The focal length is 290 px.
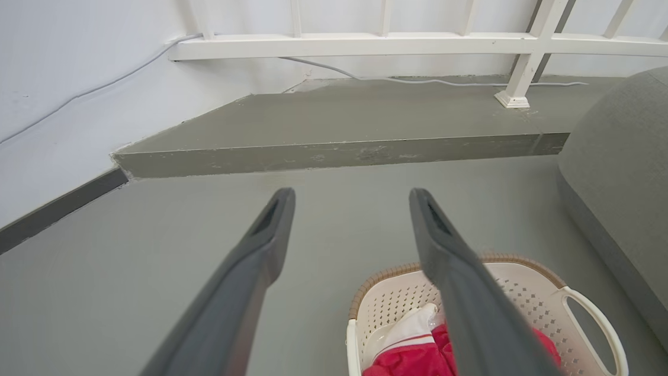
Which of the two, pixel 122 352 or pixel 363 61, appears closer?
pixel 122 352

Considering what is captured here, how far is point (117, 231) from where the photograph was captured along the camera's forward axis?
0.59 metres

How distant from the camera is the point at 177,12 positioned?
0.58 m

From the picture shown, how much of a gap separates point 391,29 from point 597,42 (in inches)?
21.00

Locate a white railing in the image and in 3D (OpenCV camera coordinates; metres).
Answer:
(437,42), at (0.236, -0.333, 0.639)

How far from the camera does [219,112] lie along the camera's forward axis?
2.491 ft

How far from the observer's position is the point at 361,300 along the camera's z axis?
1.150ft

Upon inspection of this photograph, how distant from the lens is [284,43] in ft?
2.04

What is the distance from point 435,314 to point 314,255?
237mm

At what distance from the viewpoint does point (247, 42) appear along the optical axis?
2.024 ft

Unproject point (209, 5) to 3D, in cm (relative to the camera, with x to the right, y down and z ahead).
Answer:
(-27.4, -40.3, 61.7)

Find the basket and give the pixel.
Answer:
(532,291)

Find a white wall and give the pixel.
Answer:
(53, 71)

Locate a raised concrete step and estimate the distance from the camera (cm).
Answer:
[343, 131], 69.3 cm

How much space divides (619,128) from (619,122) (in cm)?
1.2

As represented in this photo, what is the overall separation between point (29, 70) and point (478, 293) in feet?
2.31

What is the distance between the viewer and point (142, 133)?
659mm

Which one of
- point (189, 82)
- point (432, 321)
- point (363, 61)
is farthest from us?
point (363, 61)

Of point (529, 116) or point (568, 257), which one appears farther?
point (529, 116)

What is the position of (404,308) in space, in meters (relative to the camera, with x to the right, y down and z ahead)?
(0.103, 0.175, 0.416)

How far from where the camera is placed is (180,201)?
64.4 cm
